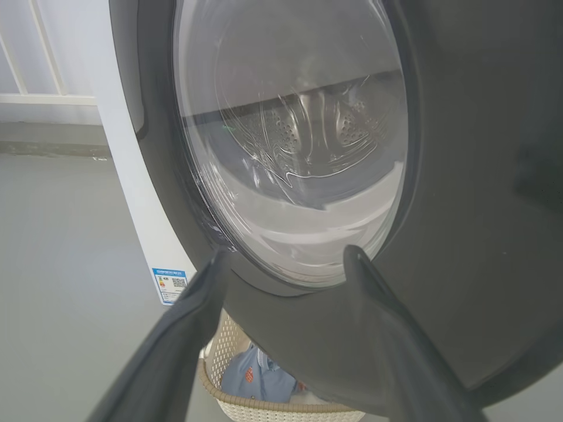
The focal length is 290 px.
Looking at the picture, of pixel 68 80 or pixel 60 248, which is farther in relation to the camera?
pixel 68 80

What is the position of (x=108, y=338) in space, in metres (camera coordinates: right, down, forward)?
(-0.334, 0.248, 0.570)

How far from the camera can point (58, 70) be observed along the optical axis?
106.0 centimetres

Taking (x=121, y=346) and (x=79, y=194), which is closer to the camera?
(x=121, y=346)

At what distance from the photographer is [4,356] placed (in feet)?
1.73

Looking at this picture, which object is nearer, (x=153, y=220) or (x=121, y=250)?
(x=153, y=220)

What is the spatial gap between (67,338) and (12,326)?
127mm

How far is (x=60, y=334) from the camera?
57.1cm

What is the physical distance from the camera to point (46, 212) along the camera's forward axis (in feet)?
3.02

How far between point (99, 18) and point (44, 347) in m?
0.58

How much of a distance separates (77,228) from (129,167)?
572mm

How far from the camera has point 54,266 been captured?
726 mm

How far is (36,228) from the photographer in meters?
0.85

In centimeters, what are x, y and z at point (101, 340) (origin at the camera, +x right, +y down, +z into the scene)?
(-34.5, 24.9, 56.6)

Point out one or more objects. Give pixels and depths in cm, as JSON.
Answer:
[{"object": "white railing", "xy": [7, 97], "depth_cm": 115.9}, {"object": "basket", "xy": [223, 351], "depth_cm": 49.2}]

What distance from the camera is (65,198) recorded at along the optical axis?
3.269ft

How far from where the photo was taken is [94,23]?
0.34 m

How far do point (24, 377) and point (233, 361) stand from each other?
366 millimetres
